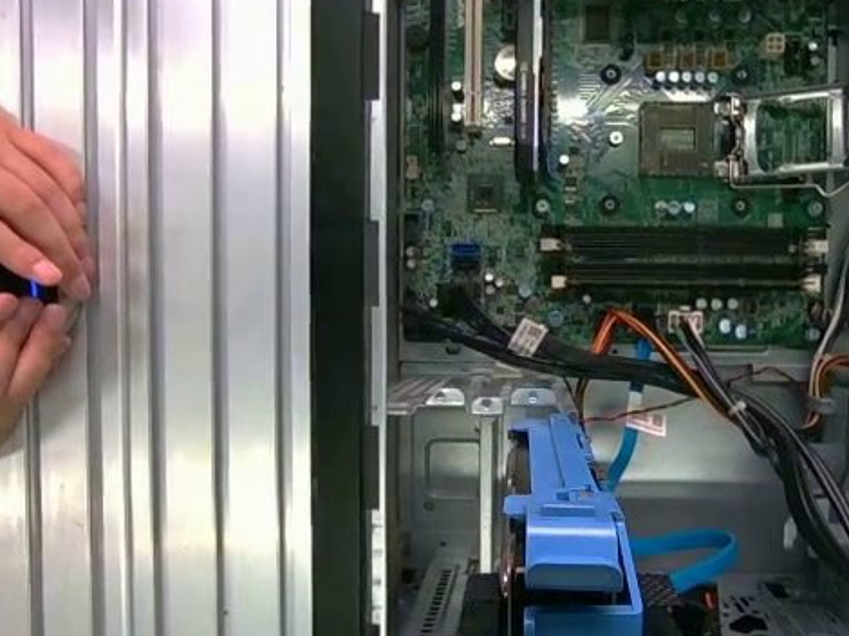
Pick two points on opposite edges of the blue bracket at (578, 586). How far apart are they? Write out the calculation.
True size ≈ 2.0 cm
Opposite edges: (526, 591), (636, 582)
Size in the image = √((636 − 526)² + (591 − 582)²) = 110 px
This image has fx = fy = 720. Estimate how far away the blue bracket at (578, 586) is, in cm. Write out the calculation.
Depth = focal length × true size / size in the image = 720 × 2.0 / 110 = 13.1 cm
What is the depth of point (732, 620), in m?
0.393
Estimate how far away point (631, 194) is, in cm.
41.2
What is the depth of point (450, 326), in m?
0.378
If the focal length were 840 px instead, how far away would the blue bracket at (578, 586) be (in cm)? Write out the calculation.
Depth = focal length × true size / size in the image = 840 × 2.0 / 110 = 15.3 cm
